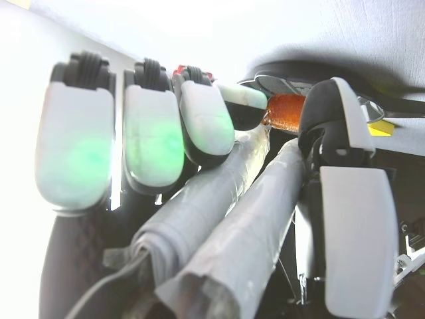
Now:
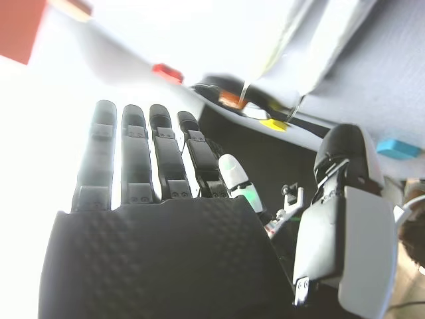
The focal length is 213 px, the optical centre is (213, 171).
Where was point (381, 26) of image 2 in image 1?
out of view
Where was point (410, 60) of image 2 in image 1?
out of view
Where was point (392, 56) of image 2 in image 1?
out of view
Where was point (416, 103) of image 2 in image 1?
out of view
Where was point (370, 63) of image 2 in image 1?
out of view
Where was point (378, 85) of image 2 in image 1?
out of view
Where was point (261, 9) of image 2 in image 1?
out of view
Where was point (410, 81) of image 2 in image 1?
out of view
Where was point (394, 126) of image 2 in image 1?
out of view
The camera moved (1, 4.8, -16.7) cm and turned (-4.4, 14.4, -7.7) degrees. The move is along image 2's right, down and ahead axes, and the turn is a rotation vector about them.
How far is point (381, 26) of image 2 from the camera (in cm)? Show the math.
Match in image 1: out of view, so can't triangulate
Estimated depth ≈ 12.0 cm
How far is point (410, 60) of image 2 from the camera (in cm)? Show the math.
Match in image 1: out of view, so can't triangulate
Estimated depth ≈ 13.4 cm
